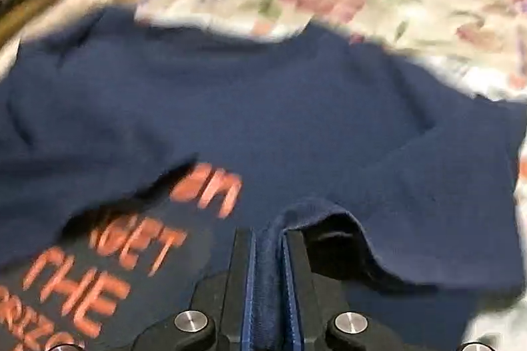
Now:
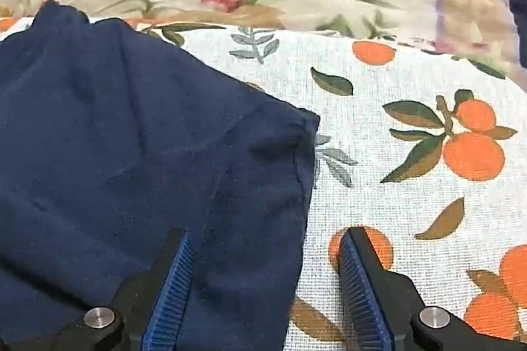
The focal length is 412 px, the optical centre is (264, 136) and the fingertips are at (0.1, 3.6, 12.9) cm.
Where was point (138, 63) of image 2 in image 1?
[404, 70]
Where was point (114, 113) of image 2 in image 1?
[395, 96]
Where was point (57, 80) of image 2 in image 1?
[344, 72]
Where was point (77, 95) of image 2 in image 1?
[364, 83]
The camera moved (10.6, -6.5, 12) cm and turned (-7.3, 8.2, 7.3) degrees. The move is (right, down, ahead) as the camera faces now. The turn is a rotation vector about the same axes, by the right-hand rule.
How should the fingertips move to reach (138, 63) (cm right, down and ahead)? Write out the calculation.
Same point in image 1: (404, 70)
Lens distortion: too large to triangulate
Estimated depth: about 17.2 cm
Right of the camera: about -5.5 cm
Down from the camera: about -3.2 cm
From the fingertips = (right, down, depth) - fingertips = (-5.5, -3.2, 17.2) - (0.1, 3.6, 12.9) = (-5.6, -6.8, 4.3) cm
Between the fingers? no
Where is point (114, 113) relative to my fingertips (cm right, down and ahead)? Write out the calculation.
Same point in image 1: (395, 96)
Lens distortion: too large to triangulate
Estimated depth: about 16.0 cm
Right of the camera: about -6.1 cm
Down from the camera: about -1.0 cm
From the fingertips = (right, down, depth) - fingertips = (-6.1, -1.0, 16.0) - (0.1, 3.6, 12.9) = (-6.2, -4.6, 3.1) cm
Between the fingers? no
